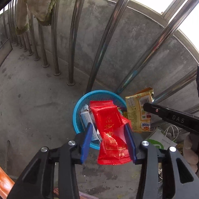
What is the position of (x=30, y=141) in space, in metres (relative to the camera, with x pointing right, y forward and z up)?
(-0.440, 0.428, -0.252)

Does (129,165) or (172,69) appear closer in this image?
(172,69)

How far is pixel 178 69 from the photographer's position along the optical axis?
1.010 ft

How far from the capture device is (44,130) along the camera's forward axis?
0.49 m

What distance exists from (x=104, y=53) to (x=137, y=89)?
33.0cm

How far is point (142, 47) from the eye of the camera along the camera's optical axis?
350mm

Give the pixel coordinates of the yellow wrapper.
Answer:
[139,113]

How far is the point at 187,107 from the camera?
0.40 meters

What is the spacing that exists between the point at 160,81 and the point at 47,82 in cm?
75.3

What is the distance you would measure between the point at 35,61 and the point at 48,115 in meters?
0.55

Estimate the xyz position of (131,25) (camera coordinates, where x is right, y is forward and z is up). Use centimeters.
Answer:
(13.0, 29.4, 32.2)

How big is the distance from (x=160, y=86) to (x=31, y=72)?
0.96 m

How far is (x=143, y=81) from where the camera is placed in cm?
48.6

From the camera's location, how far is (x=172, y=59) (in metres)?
0.30

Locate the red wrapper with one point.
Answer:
(110, 122)

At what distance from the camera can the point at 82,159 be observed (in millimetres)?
60

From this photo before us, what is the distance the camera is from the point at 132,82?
54.1cm

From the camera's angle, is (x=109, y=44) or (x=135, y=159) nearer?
(x=135, y=159)

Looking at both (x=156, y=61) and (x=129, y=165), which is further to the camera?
(x=129, y=165)
